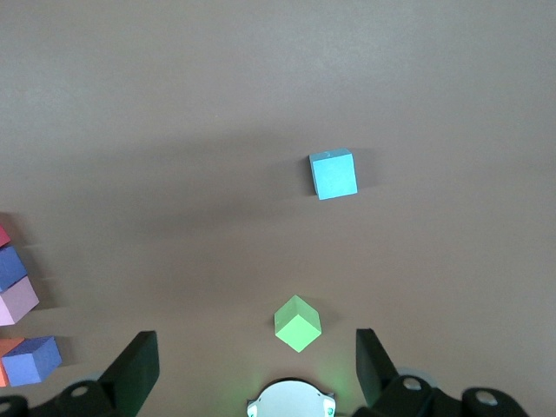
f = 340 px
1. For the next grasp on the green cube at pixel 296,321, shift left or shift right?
Should be right.
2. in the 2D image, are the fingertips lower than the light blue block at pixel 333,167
Yes.
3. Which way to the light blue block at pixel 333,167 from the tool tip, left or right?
My answer: right.
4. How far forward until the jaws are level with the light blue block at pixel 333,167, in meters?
0.337 meters.
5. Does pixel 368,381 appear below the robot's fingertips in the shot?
Yes.
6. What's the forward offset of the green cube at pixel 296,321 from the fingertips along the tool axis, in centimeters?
Approximately 40.0 centimeters.
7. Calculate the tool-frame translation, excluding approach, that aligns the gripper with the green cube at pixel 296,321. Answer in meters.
Shift 0.043 meters to the right and 0.181 meters down.
